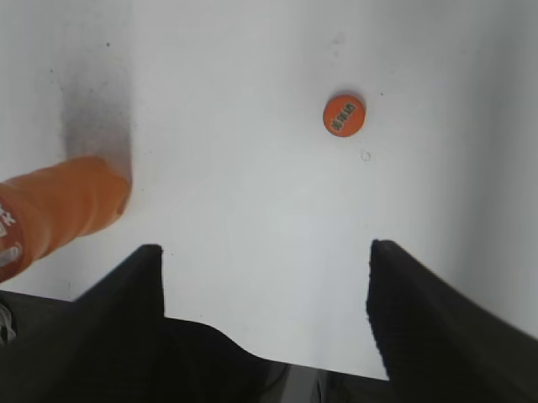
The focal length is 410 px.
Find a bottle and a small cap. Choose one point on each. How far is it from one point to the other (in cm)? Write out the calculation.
Bottle: pixel (71, 199), depth ≈ 27.3 cm
Small cap: pixel (345, 113), depth ≈ 27.0 cm
Gap in the image plane ≈ 18.8 cm
Depth gap = 27.3 - 27.0 = 0.3 cm
Distance = √(gap in the image plane² + depth gap²) = √(18.8² + 0.3²) = 18.8 cm
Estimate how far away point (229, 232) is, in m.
0.321
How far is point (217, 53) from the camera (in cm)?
28.8
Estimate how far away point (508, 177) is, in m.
0.267
